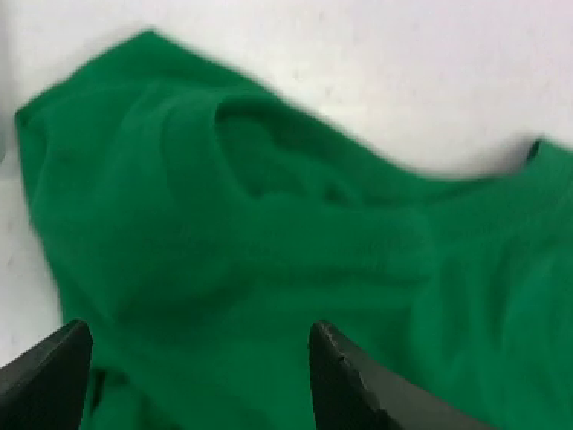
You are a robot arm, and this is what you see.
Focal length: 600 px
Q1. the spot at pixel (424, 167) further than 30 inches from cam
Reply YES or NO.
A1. NO

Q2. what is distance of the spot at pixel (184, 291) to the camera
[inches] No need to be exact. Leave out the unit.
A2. 8

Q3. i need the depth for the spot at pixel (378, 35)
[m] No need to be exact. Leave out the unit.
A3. 0.26

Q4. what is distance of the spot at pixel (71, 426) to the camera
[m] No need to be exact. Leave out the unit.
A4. 0.13

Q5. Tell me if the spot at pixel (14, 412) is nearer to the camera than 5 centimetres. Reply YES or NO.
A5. NO

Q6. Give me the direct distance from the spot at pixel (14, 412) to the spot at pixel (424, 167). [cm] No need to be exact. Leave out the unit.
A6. 21

